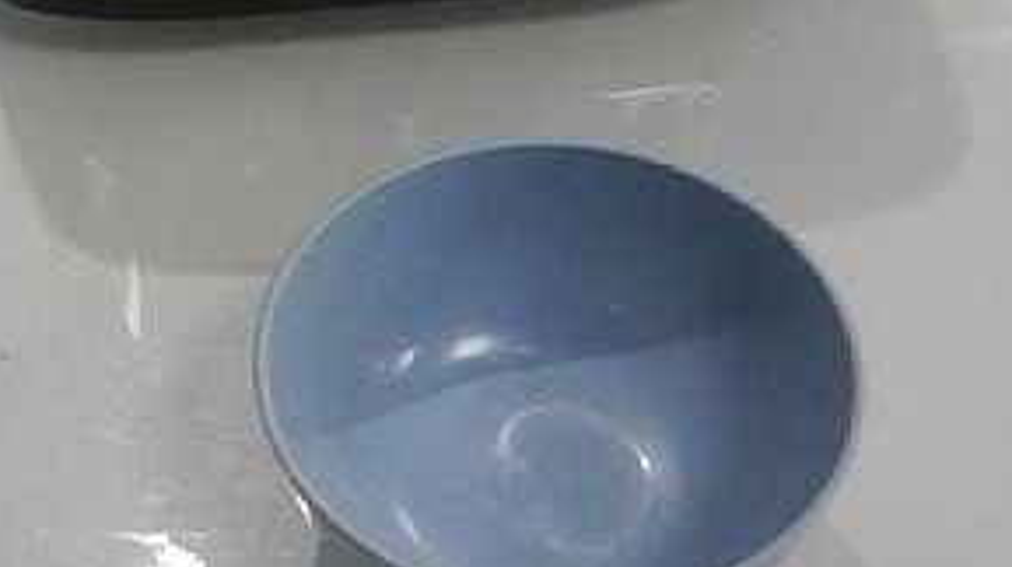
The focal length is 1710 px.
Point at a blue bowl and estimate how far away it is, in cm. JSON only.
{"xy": [555, 372], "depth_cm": 44.0}
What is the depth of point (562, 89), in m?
0.523
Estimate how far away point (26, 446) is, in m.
0.445
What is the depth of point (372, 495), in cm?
42.1
